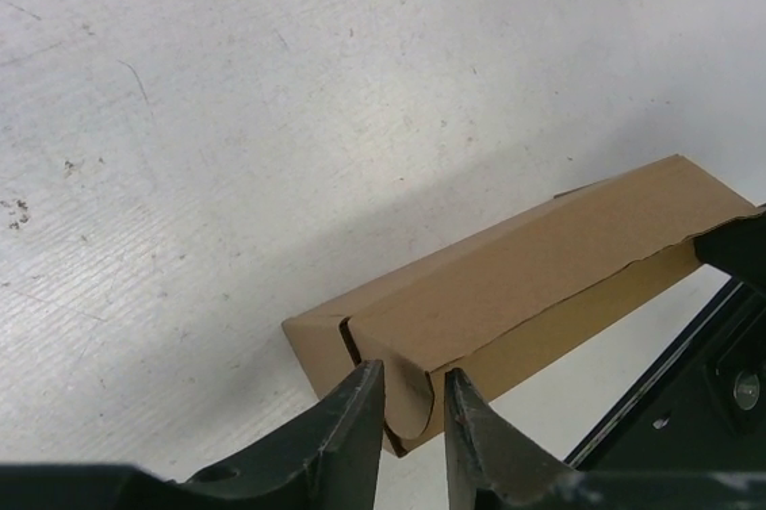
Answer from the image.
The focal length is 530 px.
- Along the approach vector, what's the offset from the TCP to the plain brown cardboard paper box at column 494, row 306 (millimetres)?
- 25 millimetres
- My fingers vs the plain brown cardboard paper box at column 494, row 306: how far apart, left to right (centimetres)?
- 2.4 centimetres right
